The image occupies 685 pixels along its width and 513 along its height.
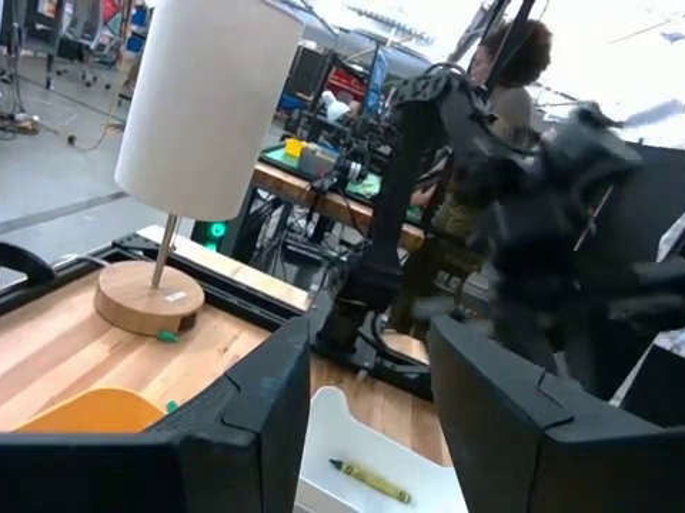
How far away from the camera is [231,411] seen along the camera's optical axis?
6.2cm

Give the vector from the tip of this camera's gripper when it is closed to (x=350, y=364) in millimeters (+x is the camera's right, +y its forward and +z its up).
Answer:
(3, 570, -139)

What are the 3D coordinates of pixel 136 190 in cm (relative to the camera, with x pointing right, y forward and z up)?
(-23.4, 51.5, 7.5)

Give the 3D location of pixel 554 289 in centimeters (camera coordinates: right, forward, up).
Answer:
(14.5, 31.9, -2.3)

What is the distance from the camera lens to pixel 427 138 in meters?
0.636

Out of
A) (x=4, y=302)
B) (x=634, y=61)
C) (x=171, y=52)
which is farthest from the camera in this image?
(x=634, y=61)

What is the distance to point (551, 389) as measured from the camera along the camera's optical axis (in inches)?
2.78

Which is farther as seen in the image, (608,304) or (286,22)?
(286,22)

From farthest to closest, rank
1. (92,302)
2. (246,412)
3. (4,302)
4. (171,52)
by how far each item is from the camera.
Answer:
(92,302) > (4,302) > (171,52) > (246,412)

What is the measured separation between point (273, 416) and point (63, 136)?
4571 millimetres

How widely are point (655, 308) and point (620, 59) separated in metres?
5.068

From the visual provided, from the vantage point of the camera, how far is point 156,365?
0.538 m

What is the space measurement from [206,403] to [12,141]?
4.133 meters

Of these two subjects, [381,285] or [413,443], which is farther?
[381,285]

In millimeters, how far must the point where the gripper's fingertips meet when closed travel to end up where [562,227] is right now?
262

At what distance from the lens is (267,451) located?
6.2 cm

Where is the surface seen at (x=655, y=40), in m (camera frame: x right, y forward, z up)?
(2.764, 4.127, 1.910)

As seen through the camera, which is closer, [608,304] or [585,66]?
[608,304]

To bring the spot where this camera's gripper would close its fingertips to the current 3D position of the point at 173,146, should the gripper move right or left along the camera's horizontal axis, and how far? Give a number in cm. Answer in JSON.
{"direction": "left", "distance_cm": 19.1}

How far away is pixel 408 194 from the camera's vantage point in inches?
25.59

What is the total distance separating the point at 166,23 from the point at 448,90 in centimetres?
32.8

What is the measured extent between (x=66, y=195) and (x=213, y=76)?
288.6 cm

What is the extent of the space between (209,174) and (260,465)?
495 mm

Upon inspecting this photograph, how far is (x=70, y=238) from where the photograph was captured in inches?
95.18

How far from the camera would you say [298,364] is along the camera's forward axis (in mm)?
82

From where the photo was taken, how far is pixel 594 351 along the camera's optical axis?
31.5cm

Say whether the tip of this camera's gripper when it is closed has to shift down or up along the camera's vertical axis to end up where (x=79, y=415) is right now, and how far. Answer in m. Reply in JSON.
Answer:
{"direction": "down", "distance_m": 0.107}
